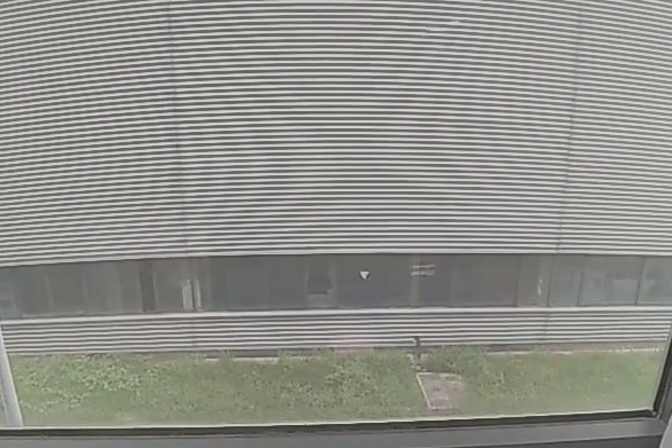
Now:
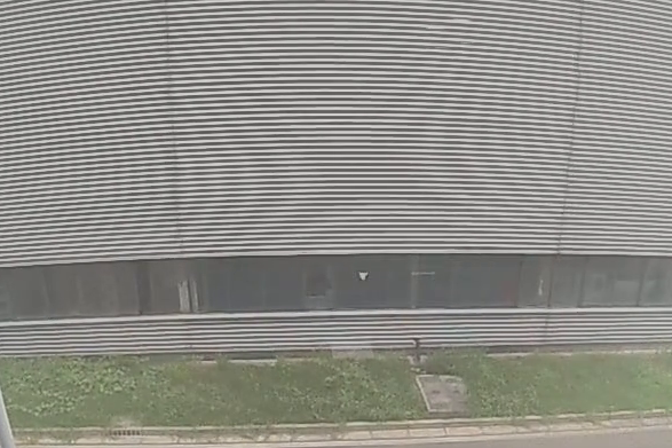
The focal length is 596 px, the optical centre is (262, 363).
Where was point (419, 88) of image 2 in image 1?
[400, 89]
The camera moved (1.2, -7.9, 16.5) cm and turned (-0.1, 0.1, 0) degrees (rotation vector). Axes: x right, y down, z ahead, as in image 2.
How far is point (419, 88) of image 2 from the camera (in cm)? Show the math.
Same point in image 1: (400, 89)
Lens distortion: too large to triangulate
Depth ≈ 72.5 cm
